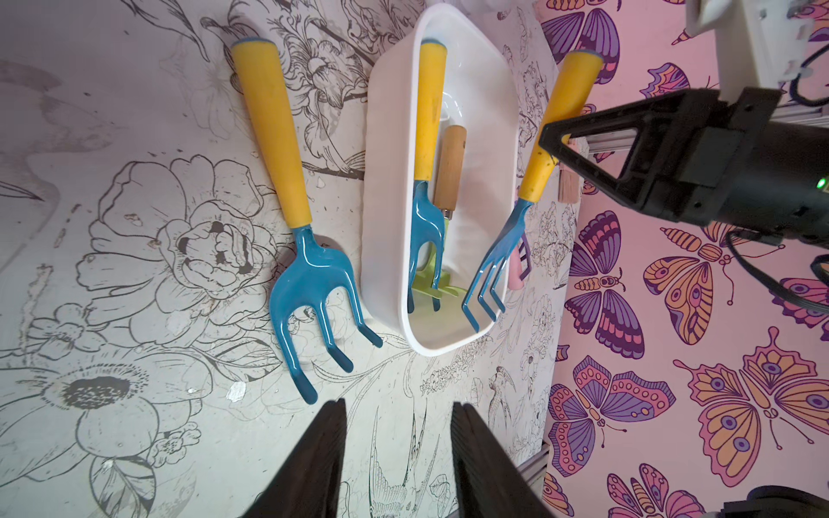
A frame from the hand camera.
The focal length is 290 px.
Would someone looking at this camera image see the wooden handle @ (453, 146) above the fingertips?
yes
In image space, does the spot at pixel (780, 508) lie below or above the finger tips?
below
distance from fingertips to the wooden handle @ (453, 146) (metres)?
about 0.256m
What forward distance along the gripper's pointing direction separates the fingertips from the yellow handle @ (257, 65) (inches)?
about 5.0in
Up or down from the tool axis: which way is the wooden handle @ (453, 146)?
up
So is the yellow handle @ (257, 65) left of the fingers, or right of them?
left
